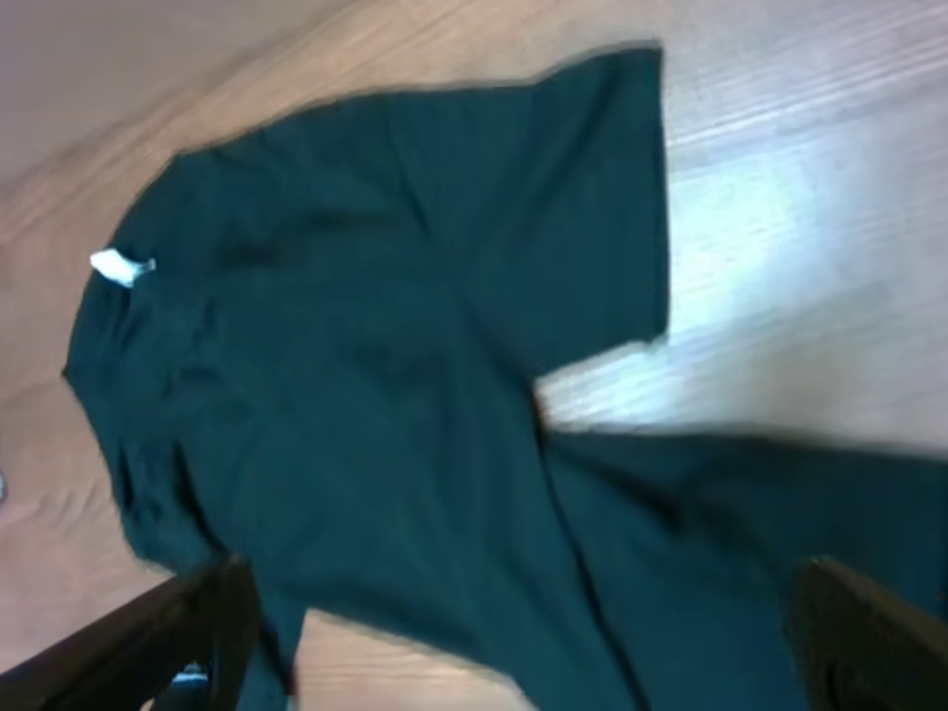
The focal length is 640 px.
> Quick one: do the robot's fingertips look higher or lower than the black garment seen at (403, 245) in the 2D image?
lower
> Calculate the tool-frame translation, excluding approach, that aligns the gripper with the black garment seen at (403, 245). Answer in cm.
left 7.3 cm / down 3.2 cm
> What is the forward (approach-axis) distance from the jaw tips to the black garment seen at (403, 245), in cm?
31.3 cm
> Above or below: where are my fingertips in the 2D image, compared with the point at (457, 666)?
above
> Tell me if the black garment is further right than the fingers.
no
